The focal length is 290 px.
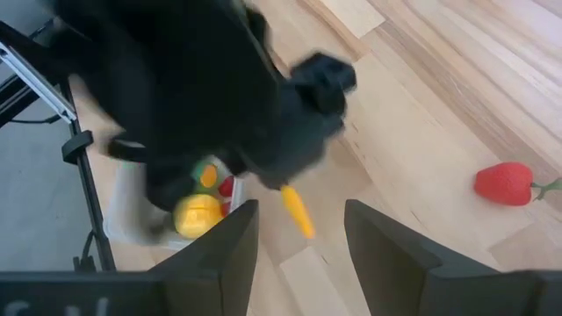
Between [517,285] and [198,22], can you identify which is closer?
[517,285]

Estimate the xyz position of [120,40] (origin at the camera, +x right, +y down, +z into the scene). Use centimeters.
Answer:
(-4.7, -3.5, 8.4)

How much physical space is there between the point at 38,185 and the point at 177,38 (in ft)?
6.437

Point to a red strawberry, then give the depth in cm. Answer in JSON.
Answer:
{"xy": [505, 183], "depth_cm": 24.3}

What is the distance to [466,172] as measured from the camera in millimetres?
280

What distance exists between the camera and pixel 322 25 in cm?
38.6

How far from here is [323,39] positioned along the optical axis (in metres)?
0.378

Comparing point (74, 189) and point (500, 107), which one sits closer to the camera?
point (500, 107)

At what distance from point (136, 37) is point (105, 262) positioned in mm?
379

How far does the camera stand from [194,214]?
0.303 m

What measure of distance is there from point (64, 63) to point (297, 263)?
0.268m

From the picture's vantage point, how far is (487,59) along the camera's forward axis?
307mm

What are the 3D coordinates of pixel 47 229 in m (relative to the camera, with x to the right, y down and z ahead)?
(-1.169, 0.352, 1.427)

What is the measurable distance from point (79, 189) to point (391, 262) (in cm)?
52.2

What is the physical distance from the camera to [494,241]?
256 millimetres

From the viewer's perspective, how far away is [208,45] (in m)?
0.088

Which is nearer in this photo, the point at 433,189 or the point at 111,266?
the point at 433,189

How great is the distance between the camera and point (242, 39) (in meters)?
0.090
